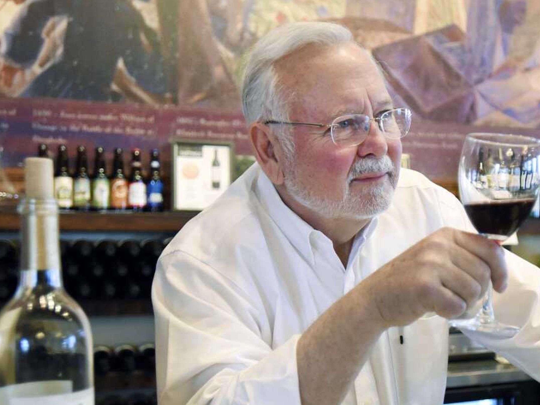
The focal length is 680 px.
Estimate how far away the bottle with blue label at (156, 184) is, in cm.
325.0
